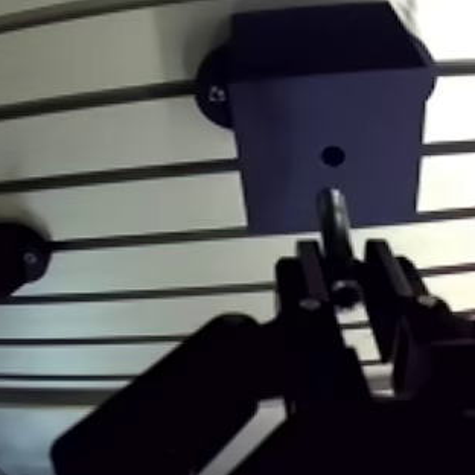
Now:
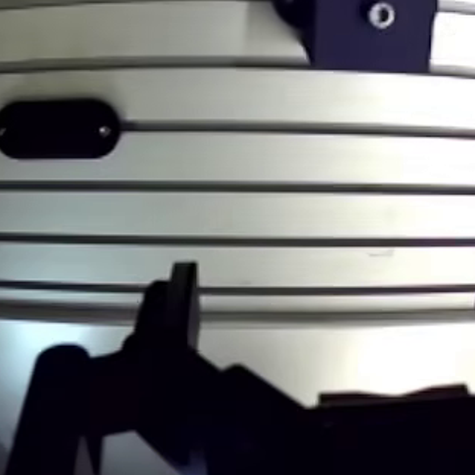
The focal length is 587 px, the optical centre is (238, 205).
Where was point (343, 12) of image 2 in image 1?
[278, 163]
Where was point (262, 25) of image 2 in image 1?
[187, 125]
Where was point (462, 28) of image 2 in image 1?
[471, 92]
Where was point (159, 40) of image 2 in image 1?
[64, 156]
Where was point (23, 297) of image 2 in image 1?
[4, 385]
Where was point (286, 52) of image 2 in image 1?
[222, 155]
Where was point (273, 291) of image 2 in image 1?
hidden
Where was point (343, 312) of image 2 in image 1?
hidden
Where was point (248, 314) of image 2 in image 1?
hidden
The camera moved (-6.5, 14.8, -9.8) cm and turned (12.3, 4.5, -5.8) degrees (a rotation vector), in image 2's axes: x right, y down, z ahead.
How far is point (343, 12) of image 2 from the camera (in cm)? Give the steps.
In image 1: (278, 163)
Lens distortion: too large to triangulate
Estimated depth: about 32.9 cm
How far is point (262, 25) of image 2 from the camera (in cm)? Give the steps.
In image 1: (187, 125)
Lens distortion: too large to triangulate
Estimated depth: about 40.2 cm
